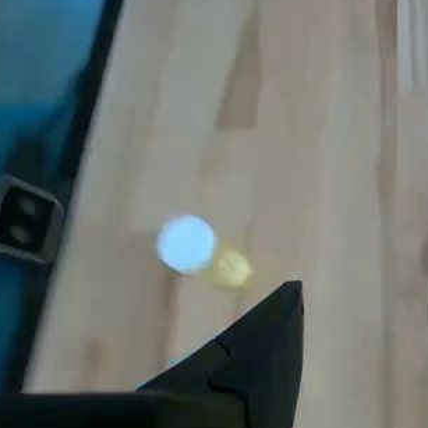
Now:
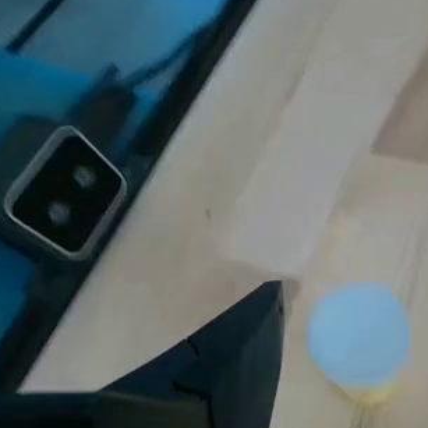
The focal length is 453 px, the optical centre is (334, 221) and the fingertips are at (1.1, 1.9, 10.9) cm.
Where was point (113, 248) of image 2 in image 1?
[64, 249]
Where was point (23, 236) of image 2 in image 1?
[3, 254]
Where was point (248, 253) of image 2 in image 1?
[150, 221]
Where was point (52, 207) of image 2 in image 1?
[13, 231]
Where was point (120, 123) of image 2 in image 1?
[42, 164]
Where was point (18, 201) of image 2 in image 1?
out of view
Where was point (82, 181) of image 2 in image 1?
[27, 210]
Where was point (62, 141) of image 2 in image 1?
[7, 189]
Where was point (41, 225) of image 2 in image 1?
[13, 242]
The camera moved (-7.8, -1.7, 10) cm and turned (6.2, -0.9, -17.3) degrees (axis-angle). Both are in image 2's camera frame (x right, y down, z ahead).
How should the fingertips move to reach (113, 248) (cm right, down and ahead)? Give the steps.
Match in image 1: (64, 249)
Lens distortion: too large to triangulate
Estimated depth: about 20.4 cm
Right of the camera = (x - centre x) * depth / focal length = (113 - 334) * 20.4 / 453 = -10.0 cm
Down from the camera = (y - centre y) * depth / focal length = (248 - 221) * 20.4 / 453 = 1.2 cm
From the fingertips = (right, down, depth) - fingertips = (-10.0, 1.2, 20.4) - (1.1, 1.9, 10.9) = (-11.1, -0.7, 9.5) cm
Would closing now pinch that exact spot? no
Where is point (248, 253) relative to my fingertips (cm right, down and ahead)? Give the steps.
Match in image 1: (150, 221)
Lens distortion: small
With the camera's turn undone = (150, 221) rotated by (-6.2, 0.9, 17.3) degrees = (159, 216)
Parallax in x = 159 - 248 = -89 px
Pixels from centre = 159 - 334 = -175 px
Depth = (focal length * move right - pixels from centre * move ahead) / parallax = (453 * (-7.8) - (-175) * 10) / (-89) = (-3533.4 - (-1750)) / (-89) = -1783.4 / (-89) = 20.0 cm
Right of the camera = (x - centre x) * depth / focal length = (248 - 334) * 20.0 / 453 = -3.8 cm
Down from the camera = (y - centre y) * depth / focal length = (253 - 221) * 20.0 / 453 = 1.4 cm
From the fingertips = (right, down, depth) - fingertips = (-3.8, 1.4, 20.0) - (1.1, 1.9, 10.9) = (-4.9, -0.5, 9.1) cm
Would closing now pinch that exact spot? no
